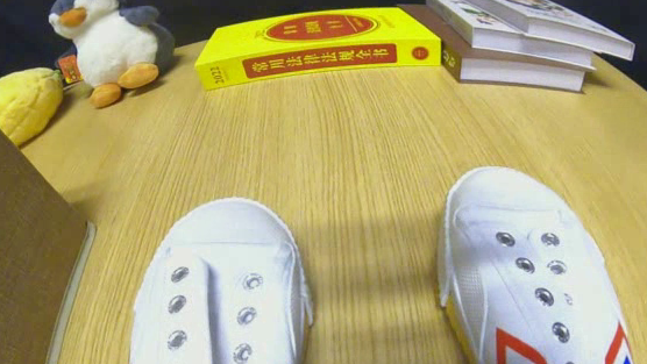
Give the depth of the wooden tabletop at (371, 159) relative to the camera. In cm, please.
~28.6 cm
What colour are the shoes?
The shoes are mostly white.
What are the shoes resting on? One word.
Table
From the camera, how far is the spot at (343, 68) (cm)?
~41.4 cm
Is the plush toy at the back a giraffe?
No, the plush toy looks like a penguin.
